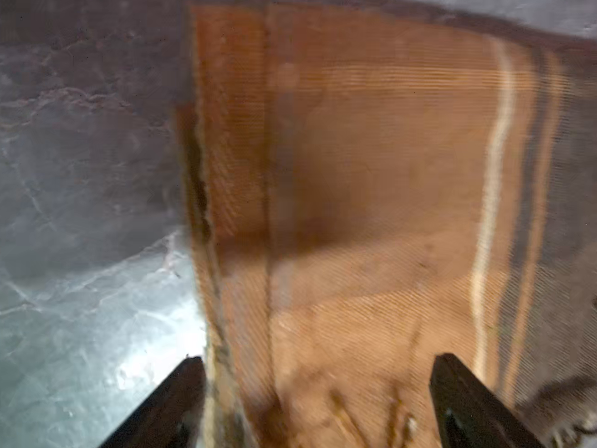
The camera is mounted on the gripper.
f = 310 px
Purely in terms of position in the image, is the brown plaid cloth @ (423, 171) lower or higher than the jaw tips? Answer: higher
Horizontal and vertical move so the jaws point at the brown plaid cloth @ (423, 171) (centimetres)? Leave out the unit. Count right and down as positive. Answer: 4.5, -3.7
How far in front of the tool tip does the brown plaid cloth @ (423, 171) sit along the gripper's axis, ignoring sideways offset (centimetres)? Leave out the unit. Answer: 6.1
